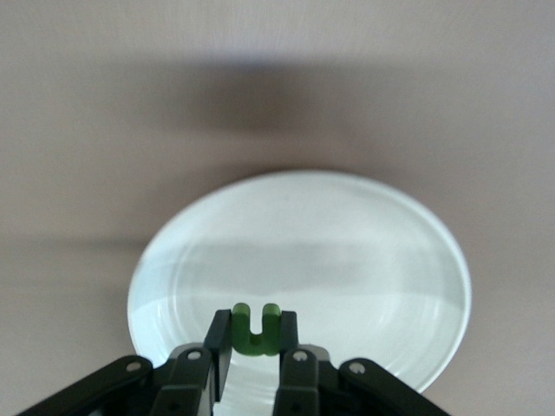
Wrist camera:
Find the distance between the spot at x=119, y=113 and the camera. I need it in cm. Number only.
17.0
Guess how far the spot at x=233, y=117 is from the lens. I need it in cm. Number only.
17.2
Work out how far the beige plate seen at x=364, y=250 is from the camera's viewpoint. I need it in cm. Number only.
20.0
The spot at x=127, y=176 and the beige plate seen at x=364, y=250: distance? I need it in cm. Number only.
14.1
How far back from the lens is the spot at x=127, y=176? I need it in cm. Number only.
18.4
Depth-wise, which is further back, the spot at x=113, y=383 or the spot at x=333, y=210?
spot at x=333, y=210
Next, the distance between the spot at x=113, y=383 and the spot at x=356, y=270. I need it in cm. Number only.
14.4
